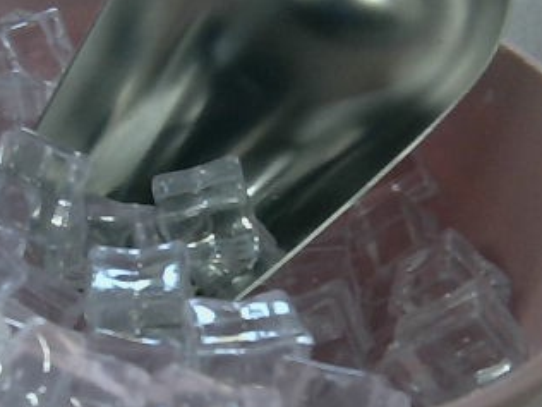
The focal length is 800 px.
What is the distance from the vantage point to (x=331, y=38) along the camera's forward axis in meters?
0.216

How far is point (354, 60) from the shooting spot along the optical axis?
215 millimetres

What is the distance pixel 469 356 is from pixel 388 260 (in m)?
0.048

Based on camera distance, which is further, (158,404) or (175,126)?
(175,126)

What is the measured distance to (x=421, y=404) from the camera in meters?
0.181

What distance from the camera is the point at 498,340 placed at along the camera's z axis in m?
0.184

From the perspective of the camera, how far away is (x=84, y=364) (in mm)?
143

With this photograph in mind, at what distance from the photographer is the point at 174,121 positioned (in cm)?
21.8

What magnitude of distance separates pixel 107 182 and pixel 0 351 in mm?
83

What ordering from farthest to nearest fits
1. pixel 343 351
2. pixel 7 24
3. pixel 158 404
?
pixel 7 24, pixel 343 351, pixel 158 404

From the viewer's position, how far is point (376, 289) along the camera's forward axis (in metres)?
0.222

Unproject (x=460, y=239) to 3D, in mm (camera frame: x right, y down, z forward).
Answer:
(51, 10, 224)

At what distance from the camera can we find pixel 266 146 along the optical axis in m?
0.215

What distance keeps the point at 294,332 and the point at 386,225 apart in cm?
7.0

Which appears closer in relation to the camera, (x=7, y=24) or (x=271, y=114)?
(x=271, y=114)

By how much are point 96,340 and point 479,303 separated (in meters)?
0.092

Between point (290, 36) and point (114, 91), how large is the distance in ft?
0.164

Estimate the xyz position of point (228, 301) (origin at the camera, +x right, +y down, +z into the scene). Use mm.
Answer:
(-10, 23, 185)

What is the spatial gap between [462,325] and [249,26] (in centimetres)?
9.4

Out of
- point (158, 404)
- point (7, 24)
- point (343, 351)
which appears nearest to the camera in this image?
point (158, 404)

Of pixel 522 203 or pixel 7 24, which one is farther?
pixel 7 24

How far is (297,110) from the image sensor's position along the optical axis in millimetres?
216

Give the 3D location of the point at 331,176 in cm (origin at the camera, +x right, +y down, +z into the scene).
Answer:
(1.6, -0.7, 21.6)
